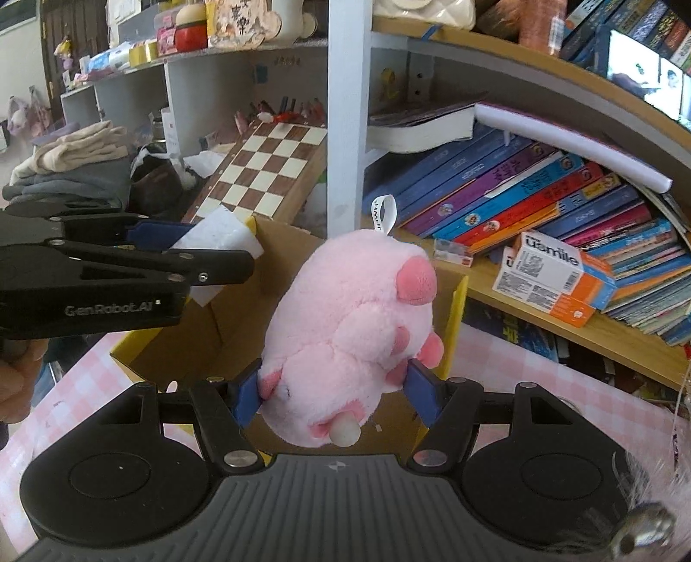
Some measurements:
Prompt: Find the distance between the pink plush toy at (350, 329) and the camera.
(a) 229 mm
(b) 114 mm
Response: b

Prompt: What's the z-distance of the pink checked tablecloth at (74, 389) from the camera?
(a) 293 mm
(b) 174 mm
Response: a

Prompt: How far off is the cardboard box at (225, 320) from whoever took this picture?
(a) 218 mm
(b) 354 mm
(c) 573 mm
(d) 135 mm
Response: b

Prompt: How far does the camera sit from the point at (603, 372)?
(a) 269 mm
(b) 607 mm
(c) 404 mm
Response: c

